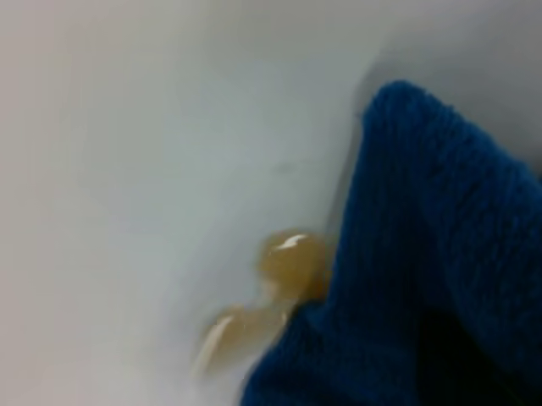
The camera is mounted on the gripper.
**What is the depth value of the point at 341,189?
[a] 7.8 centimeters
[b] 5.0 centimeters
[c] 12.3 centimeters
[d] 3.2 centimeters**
[c]

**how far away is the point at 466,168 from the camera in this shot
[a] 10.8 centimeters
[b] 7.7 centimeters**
[a]

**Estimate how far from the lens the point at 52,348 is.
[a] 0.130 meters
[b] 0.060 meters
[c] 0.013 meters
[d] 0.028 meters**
[a]

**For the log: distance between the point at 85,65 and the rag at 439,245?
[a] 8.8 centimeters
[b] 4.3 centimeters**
[a]

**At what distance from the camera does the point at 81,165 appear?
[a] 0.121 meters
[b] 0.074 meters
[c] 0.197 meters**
[a]

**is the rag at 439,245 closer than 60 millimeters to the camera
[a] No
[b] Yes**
[a]

